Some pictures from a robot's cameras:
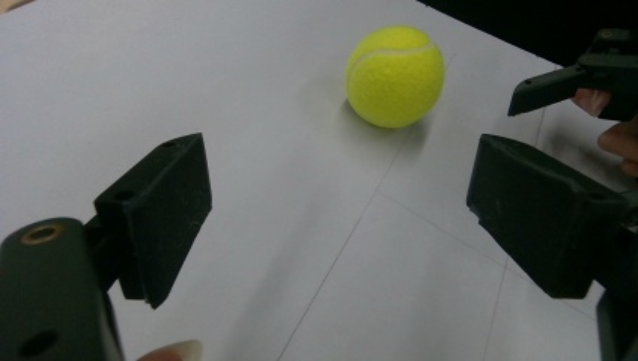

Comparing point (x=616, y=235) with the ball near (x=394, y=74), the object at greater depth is the ball near (x=394, y=74).
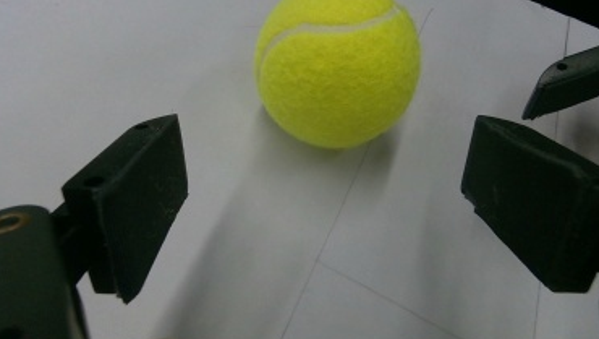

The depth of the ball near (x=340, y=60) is 11 centimeters.
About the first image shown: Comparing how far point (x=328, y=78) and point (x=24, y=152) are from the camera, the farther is point (x=328, y=78).
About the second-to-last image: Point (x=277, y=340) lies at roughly 16 centimeters from the camera.
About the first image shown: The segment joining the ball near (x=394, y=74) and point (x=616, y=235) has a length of 15 centimeters.
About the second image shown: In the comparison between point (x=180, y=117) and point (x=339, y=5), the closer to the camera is point (x=339, y=5).
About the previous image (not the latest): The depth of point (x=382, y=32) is 20 centimeters.
